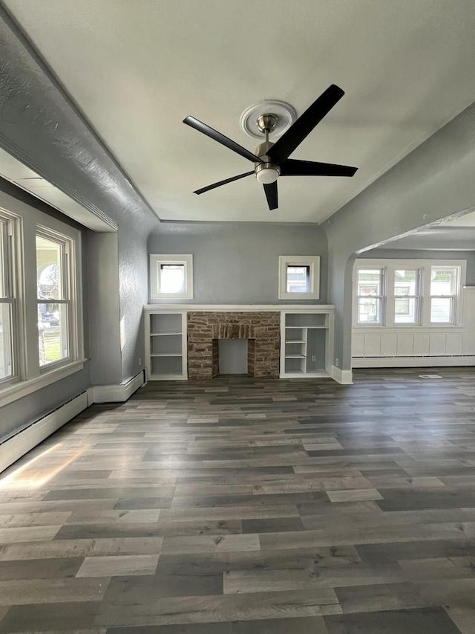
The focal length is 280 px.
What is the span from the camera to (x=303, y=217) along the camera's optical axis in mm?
4840

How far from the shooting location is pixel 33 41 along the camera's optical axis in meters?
1.53

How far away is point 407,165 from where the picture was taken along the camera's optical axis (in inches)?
109

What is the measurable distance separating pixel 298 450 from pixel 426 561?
4.06ft

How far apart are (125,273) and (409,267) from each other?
5877mm

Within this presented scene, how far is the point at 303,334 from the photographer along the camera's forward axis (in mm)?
5445

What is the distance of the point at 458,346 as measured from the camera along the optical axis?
6211 mm

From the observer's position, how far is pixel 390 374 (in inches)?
218

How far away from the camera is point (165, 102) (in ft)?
6.53

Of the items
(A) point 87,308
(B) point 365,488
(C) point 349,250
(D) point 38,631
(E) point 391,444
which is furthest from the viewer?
(C) point 349,250

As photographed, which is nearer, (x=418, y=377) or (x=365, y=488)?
(x=365, y=488)

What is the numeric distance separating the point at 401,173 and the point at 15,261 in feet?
13.0

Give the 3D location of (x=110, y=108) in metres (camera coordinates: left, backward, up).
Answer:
(0.93, -2.04, 1.54)

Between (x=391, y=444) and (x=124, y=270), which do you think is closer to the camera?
(x=391, y=444)

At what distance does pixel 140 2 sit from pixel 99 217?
88.5 inches

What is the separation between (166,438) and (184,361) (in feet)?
7.60

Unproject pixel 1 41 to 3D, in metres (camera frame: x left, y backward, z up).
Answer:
(1.25, -1.46, 1.45)

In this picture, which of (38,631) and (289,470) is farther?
(289,470)

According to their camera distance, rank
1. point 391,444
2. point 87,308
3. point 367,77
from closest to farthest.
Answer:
point 367,77 → point 391,444 → point 87,308

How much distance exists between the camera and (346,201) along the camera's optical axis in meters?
4.01

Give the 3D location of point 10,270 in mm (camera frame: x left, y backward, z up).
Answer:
(2128, -2584, 437)

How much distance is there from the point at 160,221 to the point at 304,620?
5076 mm

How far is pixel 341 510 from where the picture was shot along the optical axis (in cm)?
188
